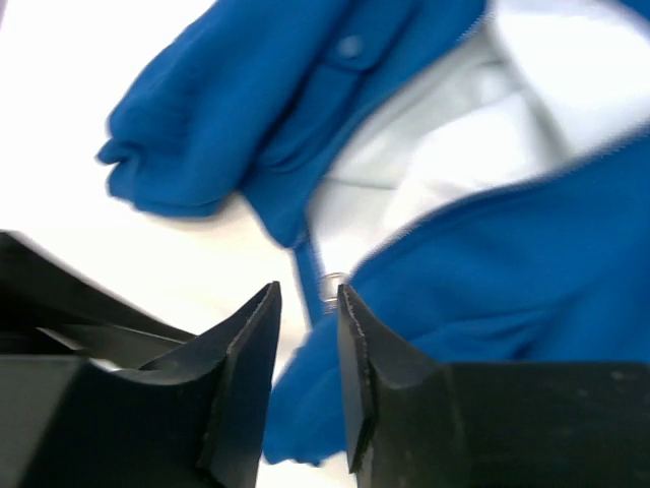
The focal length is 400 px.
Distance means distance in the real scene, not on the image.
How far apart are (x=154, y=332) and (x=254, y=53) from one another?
0.208 meters

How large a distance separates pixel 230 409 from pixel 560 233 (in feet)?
0.545

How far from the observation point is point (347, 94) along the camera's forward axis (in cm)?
28.0

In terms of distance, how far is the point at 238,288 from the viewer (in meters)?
0.351

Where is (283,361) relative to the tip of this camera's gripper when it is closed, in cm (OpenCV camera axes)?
(-2.7, 7.4, 17.3)

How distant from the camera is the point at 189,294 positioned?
14.73 inches

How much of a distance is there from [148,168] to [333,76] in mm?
217

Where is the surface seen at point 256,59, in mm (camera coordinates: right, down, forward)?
(-49, -137, 284)

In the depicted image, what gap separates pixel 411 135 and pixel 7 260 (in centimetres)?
24.4

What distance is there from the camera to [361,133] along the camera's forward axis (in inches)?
11.42

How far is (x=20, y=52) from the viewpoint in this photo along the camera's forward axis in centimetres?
56.6

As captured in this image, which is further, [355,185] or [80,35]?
[80,35]

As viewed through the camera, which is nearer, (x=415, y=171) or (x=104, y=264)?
(x=415, y=171)

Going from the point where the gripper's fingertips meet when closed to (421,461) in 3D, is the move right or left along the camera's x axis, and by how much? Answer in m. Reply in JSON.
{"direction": "right", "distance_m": 0.017}

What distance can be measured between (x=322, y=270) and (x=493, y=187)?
0.154m

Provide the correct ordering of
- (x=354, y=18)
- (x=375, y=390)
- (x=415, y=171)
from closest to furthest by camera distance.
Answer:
(x=375, y=390) → (x=415, y=171) → (x=354, y=18)

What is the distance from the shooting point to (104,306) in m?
0.181

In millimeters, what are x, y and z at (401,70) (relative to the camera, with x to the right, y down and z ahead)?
(50, -118, 260)

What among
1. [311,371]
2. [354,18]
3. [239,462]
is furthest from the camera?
[354,18]

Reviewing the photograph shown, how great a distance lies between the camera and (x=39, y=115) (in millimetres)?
526

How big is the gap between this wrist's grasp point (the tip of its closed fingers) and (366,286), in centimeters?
8.6

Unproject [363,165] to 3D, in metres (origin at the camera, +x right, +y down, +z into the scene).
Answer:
(0.029, -0.064, 0.302)

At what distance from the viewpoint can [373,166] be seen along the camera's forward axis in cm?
30.2

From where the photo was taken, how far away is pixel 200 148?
12.92 inches

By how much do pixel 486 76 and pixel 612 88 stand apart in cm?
7.9

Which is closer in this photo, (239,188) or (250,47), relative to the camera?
(250,47)

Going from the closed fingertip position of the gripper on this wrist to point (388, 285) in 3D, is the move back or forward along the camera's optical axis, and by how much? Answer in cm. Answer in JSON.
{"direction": "forward", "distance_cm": 7.2}
